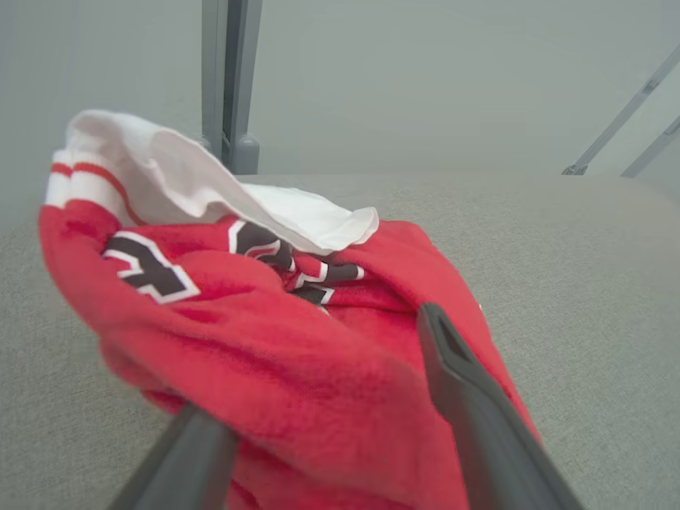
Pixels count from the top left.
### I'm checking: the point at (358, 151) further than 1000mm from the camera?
Nope

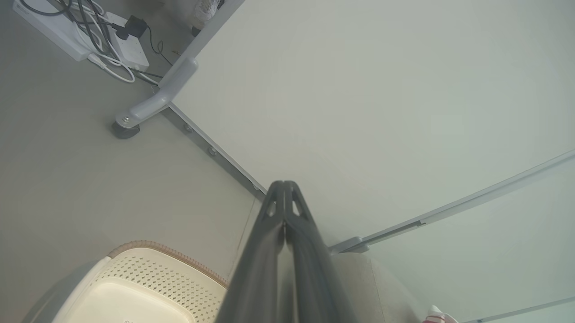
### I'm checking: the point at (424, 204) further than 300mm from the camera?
Yep

